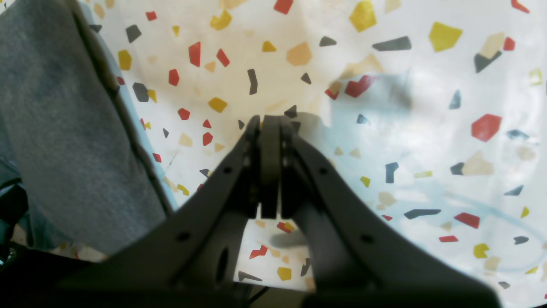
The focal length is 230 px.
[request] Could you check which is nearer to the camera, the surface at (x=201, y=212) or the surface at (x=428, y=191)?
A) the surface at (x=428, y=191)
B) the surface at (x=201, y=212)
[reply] B
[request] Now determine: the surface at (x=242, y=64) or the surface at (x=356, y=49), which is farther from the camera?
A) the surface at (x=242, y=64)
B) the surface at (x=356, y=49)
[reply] A
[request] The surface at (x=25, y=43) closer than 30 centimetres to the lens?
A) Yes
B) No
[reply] A
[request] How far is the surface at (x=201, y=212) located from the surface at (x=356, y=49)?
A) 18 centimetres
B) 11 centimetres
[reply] B
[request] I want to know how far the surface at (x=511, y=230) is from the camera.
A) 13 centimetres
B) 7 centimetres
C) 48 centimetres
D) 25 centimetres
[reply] A
